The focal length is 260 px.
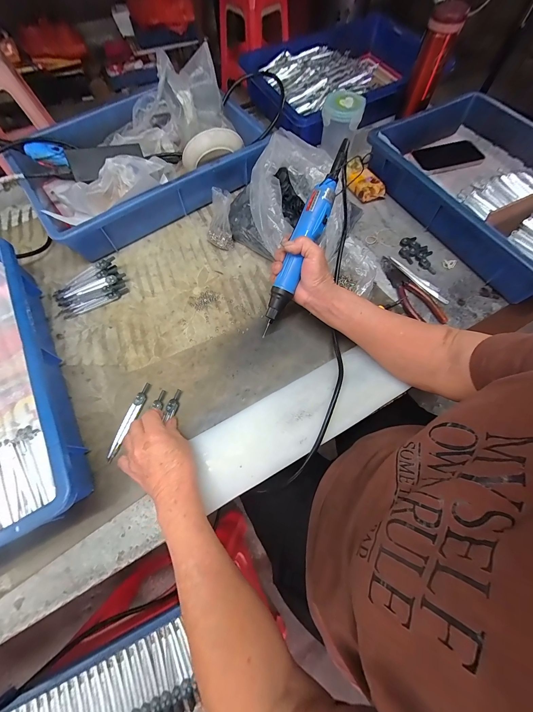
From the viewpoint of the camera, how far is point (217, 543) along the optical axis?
266 mm

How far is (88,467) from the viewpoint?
1.143 ft

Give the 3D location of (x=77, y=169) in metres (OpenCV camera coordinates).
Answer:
(-0.330, -0.325, 0.458)

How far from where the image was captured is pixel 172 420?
0.365m

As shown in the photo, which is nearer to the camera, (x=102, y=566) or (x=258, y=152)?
(x=102, y=566)

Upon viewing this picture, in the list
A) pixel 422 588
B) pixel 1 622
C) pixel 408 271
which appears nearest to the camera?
pixel 422 588

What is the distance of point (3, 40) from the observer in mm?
1338

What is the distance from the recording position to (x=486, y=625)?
0.477ft

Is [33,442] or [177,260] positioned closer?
[33,442]

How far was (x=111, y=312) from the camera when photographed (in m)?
0.449

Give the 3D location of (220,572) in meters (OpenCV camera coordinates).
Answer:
(-0.043, 0.203, 0.247)

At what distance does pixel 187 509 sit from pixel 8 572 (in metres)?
0.238

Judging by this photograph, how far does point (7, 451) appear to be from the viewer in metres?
0.318

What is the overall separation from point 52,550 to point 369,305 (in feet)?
1.640

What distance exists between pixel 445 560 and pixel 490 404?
132 mm

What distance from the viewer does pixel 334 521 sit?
0.352 m

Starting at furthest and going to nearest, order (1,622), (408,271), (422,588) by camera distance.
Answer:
(408,271) > (1,622) > (422,588)

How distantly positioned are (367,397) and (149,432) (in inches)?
11.42

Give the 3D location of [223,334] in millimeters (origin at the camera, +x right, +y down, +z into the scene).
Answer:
(-71, -35, 431)

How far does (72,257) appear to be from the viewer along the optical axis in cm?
48.7

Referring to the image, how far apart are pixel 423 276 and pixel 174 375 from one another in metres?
0.447

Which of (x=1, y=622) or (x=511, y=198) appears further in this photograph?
(x=511, y=198)

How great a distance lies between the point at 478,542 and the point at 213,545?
0.222 meters
